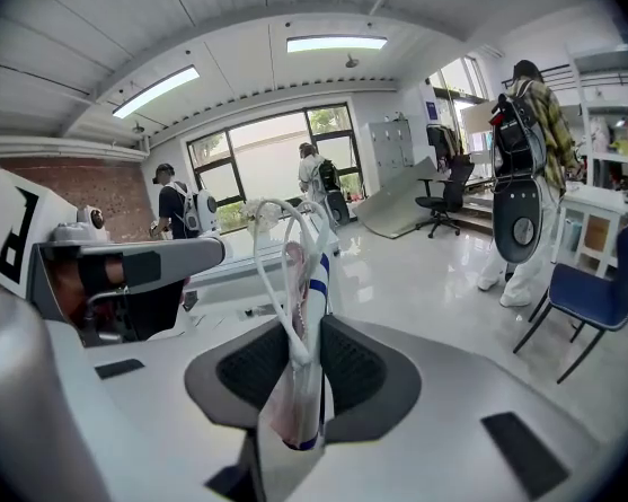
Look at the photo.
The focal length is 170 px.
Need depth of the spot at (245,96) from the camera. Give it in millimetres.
~2221 millimetres
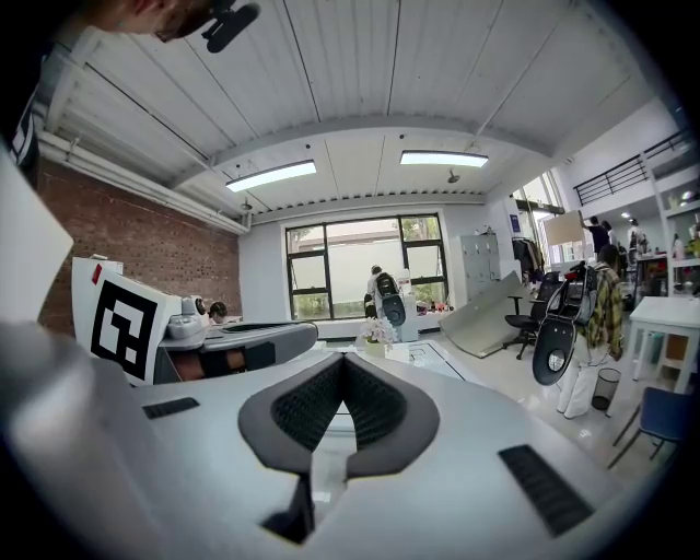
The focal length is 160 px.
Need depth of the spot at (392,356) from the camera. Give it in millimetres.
~784 millimetres
